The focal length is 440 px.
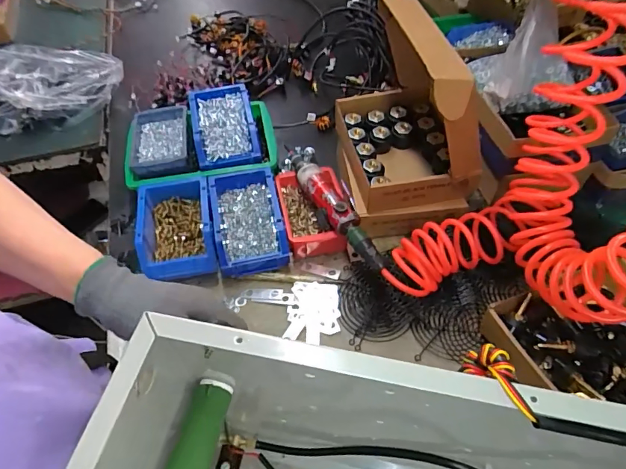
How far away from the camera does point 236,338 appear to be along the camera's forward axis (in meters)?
0.261

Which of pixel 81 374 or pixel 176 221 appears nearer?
pixel 81 374

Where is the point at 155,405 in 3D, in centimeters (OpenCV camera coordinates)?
(-12.3, 13.4, 34.2)

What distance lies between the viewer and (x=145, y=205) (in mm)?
675

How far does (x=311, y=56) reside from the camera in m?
1.005

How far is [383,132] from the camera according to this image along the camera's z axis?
71.8cm

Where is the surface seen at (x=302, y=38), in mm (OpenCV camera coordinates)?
(-25, -448, 996)

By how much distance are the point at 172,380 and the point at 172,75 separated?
78.6 cm

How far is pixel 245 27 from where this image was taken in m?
1.015

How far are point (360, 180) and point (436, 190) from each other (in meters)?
0.115

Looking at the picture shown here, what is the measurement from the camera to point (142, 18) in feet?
3.883

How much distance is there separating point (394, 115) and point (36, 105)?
666 millimetres

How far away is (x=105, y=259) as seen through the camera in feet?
1.181

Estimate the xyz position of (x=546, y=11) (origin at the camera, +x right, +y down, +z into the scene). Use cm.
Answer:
(34.1, -32.5, 63.7)

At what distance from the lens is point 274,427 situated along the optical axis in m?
0.487

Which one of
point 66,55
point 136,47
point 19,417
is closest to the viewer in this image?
point 19,417

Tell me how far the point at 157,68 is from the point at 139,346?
883mm

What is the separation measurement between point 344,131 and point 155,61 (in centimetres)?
54.3

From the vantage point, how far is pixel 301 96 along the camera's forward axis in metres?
0.943

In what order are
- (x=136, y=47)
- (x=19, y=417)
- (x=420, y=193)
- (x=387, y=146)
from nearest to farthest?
1. (x=19, y=417)
2. (x=420, y=193)
3. (x=387, y=146)
4. (x=136, y=47)

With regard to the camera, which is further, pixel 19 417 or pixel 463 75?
pixel 463 75

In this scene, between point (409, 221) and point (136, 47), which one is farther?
point (136, 47)

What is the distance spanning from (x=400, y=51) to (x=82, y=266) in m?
0.563
